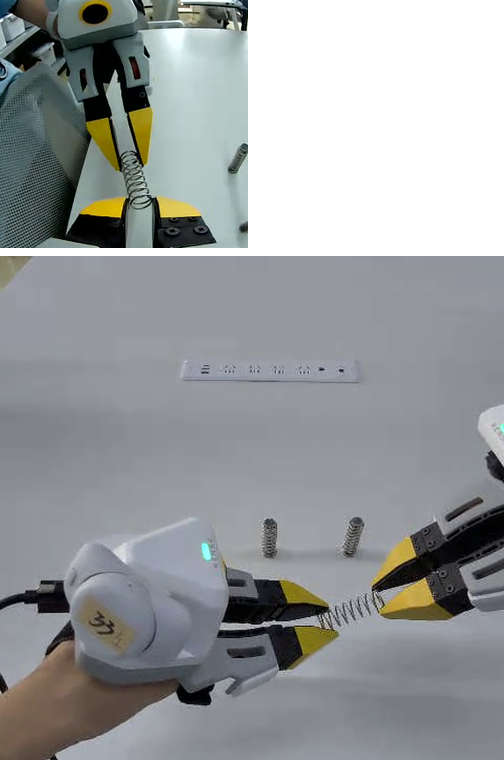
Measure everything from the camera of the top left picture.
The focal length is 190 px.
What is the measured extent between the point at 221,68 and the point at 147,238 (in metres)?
0.418

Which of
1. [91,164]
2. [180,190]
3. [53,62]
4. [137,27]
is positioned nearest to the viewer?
[137,27]

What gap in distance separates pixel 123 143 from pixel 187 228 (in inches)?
9.35

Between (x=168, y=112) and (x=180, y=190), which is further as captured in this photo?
(x=168, y=112)

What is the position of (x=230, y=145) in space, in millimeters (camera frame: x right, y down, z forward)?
(170, 38, 265)

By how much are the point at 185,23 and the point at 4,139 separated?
3.424 meters

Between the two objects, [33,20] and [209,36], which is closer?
[33,20]

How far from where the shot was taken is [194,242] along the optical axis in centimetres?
6.3

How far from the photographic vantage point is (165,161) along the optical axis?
0.272m

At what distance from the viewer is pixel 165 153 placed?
0.282m

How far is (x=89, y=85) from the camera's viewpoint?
0.545ft

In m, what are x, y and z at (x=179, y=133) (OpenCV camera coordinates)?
(0.092, 0.016, 0.303)

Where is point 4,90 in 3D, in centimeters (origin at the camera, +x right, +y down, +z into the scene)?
(-17.9, -4.5, 23.5)

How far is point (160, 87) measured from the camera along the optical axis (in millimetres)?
395

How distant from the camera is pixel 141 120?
0.155 metres

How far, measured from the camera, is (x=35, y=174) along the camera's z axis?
0.261 meters

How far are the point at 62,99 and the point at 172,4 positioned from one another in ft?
7.484

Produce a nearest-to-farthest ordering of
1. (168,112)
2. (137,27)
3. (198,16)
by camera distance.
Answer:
1. (137,27)
2. (168,112)
3. (198,16)

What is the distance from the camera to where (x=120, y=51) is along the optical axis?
0.171 m

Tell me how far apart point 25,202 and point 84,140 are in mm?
172

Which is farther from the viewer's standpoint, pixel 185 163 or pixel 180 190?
pixel 185 163

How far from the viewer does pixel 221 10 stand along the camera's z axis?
6.220 feet

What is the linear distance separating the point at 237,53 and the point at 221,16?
211.4cm
